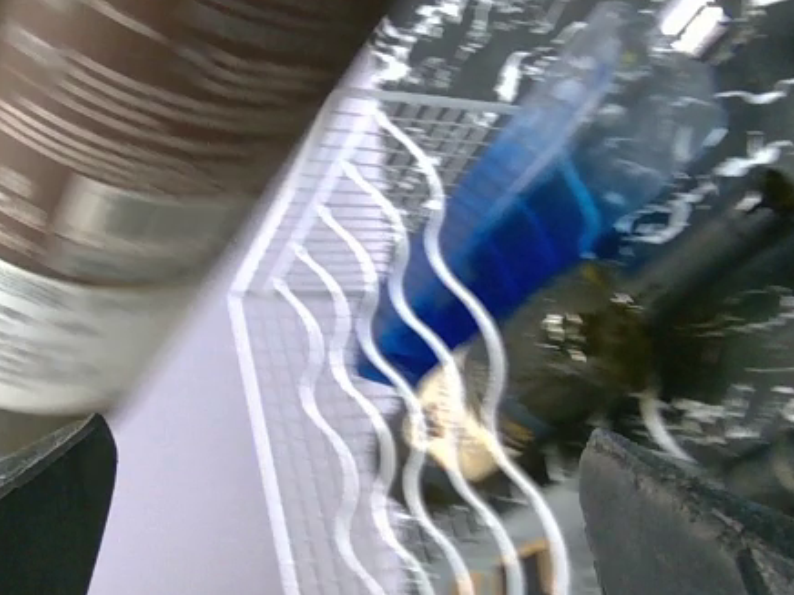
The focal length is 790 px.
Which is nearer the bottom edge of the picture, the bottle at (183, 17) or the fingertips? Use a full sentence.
The fingertips are closer to the bottom edge than the bottle at (183, 17).
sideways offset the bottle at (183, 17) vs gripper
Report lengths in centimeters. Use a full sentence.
The left/right displacement of the bottle at (183, 17) relative to the tool tip is 2.0 cm to the left.
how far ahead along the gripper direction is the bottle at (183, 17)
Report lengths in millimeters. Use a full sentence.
In the gripper's forward direction, the gap from the tips to the bottle at (183, 17) measures 18 mm.
